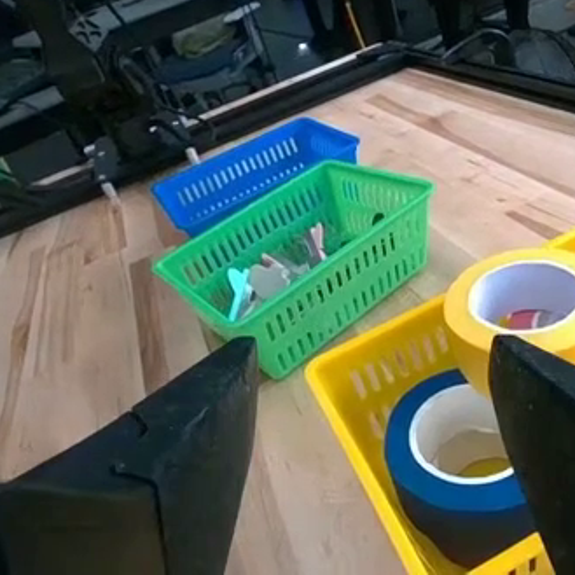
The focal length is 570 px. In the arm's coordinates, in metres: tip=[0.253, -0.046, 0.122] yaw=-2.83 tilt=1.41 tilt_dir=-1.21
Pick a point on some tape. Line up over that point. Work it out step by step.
Tape: at (467, 511)
Spot straight below the gripper: below the picture
Gap right in the picture ≈ 0.005 m
Gap up in the picture ≈ 0.025 m
Picture right, in the arm's axes = (cos(yaw), sin(yaw)) = (cos(-2.83), sin(-2.83)) = (-0.952, -0.307)
Picture up, in the arm's axes = (-sin(yaw), cos(yaw)) = (0.307, -0.952)
Move = gap right × picture right + gap up × picture up = 0.005 × (-0.952, -0.307) + 0.025 × (0.307, -0.952) = (0.003, -0.025) m
Target = tip + move = (0.253, -0.046) + (0.003, -0.025) = (0.256, -0.071) m
Length of the move = √(0.003² + (-0.025)²) = 0.025 m
Lined up before the move (within 0.02 m)? 0.025 ≥ 0.02, so no
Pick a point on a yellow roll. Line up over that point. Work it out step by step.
Yellow roll: at (553, 280)
Spot straight below the gripper: below the picture
Gap right in the picture ≈ 0.058 m
Gap up in the picture ≈ 0.098 m
Picture right, in the arm's axes = (cos(yaw), sin(yaw)) = (cos(-2.83), sin(-2.83)) = (-0.952, -0.307)
Picture up, in the arm's axes = (-sin(yaw), cos(yaw)) = (0.307, -0.952)
Move = gap right × picture right + gap up × picture up = 0.058 × (-0.952, -0.307) + 0.098 × (0.307, -0.952) = (-0.025, -0.111) m
Target = tip + move = (0.253, -0.046) + (-0.025, -0.111) = (0.228, -0.157) m
Length of the move = √((-0.025)² + (-0.111)²) = 0.114 m
Lined up before the move (within 0.02 m)? 0.114 ≥ 0.02, so no
